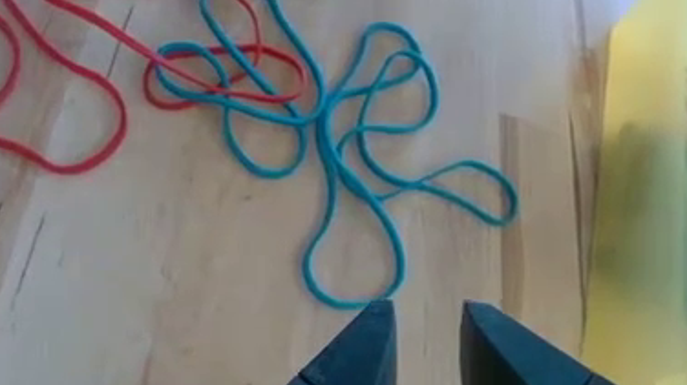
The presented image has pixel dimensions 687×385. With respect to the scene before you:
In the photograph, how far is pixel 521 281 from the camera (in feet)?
0.824

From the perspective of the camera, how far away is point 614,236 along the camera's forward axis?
260 millimetres

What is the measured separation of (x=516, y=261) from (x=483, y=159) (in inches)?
1.92

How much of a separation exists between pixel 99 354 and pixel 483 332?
0.444 ft

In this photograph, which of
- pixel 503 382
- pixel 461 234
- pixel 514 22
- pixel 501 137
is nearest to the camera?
pixel 503 382

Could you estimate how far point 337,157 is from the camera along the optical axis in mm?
237

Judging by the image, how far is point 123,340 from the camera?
186mm

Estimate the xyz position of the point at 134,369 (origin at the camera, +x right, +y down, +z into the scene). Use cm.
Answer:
(-6.4, 5.4, 18.4)

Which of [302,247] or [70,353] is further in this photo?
[302,247]

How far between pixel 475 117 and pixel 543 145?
3.9 cm

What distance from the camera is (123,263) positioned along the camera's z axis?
19.5 centimetres

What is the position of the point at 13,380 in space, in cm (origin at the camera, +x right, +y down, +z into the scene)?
(-9.3, 5.4, 17.2)

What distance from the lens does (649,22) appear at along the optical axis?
1.005 feet

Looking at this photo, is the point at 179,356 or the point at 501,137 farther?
the point at 501,137

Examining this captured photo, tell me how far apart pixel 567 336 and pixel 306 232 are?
0.403 feet

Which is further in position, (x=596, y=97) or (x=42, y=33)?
(x=596, y=97)

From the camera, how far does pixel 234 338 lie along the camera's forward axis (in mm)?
198

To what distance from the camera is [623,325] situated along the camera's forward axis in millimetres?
228

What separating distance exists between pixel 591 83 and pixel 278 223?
0.656 ft

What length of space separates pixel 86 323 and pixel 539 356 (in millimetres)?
149

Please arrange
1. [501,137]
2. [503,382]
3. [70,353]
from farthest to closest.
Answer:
[501,137] → [70,353] → [503,382]

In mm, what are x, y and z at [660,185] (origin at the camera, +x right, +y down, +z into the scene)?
(134, -3, 244)

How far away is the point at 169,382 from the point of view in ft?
0.610
